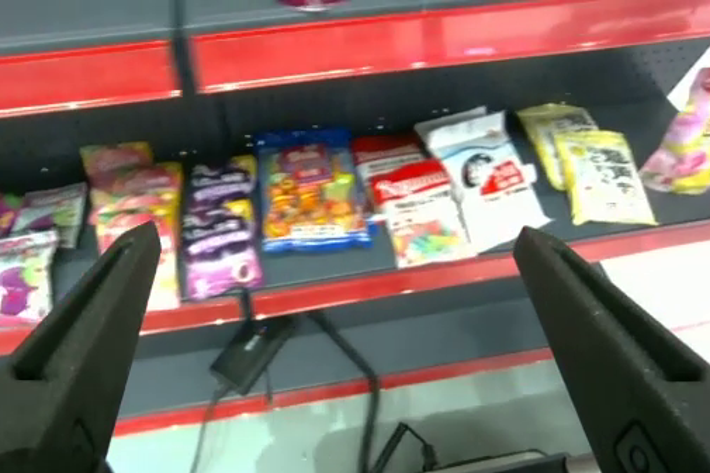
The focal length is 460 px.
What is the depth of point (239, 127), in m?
0.799
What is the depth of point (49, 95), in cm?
33.8
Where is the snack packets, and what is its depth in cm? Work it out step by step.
Location: (307, 190)
Edge pixels: (261, 194), (362, 188)
Size in the image = sqrt((362 - 261)^2 + (194 - 188)^2) = 101 px
True size ≈ 16.5 cm
Depth = focal length * true size / size in the image = 460 * 16.5 / 101 = 75.1 cm
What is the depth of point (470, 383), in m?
1.106
